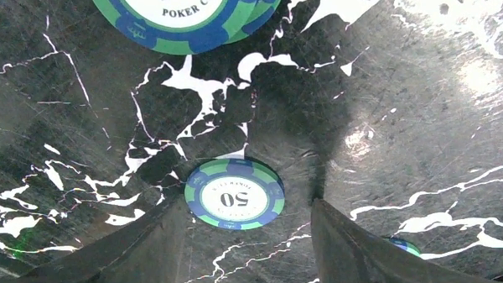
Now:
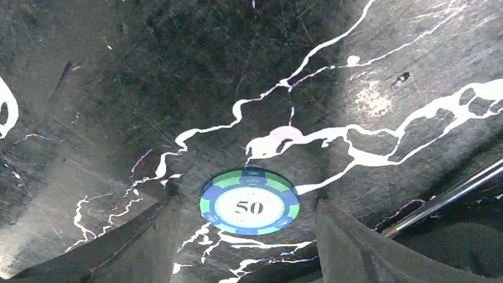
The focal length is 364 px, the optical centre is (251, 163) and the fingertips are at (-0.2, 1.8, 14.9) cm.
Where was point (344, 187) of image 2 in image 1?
[458, 259]
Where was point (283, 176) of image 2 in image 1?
[417, 246]
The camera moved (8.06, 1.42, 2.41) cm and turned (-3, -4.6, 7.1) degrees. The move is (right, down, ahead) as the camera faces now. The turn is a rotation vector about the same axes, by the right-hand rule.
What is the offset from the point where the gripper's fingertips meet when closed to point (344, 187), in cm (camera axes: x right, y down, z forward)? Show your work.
Same point in image 1: (458, 259)
Lens distortion: small
Without the rotation = (458, 259) rotated by (3, 4.6, -7.1) degrees = (506, 214)
Disparity in x = 506 - 344 = 162 px
Pixels from centre = 506 - 251 = 255 px
Depth = (focal length * move right - pixels from centre * move ahead) / disparity = (364 * 8.06 - 255 * 2.41) / 162 = (2933.84 - 614.55) / 162 = 2319.29 / 162 = 14.3 cm
Right of the camera = (x - centre x) * depth / focal length = (344 - 251) * 14.3 / 364 = 3.7 cm
Down from the camera = (y - centre y) * depth / focal length = (187 - 163) * 14.3 / 364 = 0.9 cm
Offset = (right, down, depth) - fingertips = (3.7, 0.9, 14.3) - (-0.2, 1.8, 14.9) = (3.9, -0.9, -0.6) cm
Between the fingers? maybe
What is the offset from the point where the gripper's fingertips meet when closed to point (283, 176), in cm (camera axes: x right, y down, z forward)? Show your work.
Same point in image 1: (417, 246)
Lens distortion: small
Without the rotation = (417, 246) rotated by (3, 4.6, -7.1) degrees = (460, 206)
Disparity in x = 460 - 283 = 177 px
Pixels from centre = 460 - 251 = 209 px
Depth = (focal length * move right - pixels from centre * move ahead) / disparity = (364 * 8.06 - 209 * 2.41) / 177 = (2933.84 - 503.69) / 177 = 2430.15 / 177 = 13.7 cm
Right of the camera = (x - centre x) * depth / focal length = (283 - 251) * 13.7 / 364 = 1.2 cm
Down from the camera = (y - centre y) * depth / focal length = (176 - 163) * 13.7 / 364 = 0.5 cm
Offset = (right, down, depth) - fingertips = (1.2, 0.5, 13.7) - (-0.2, 1.8, 14.9) = (1.4, -1.3, -1.2) cm
Between the fingers? maybe
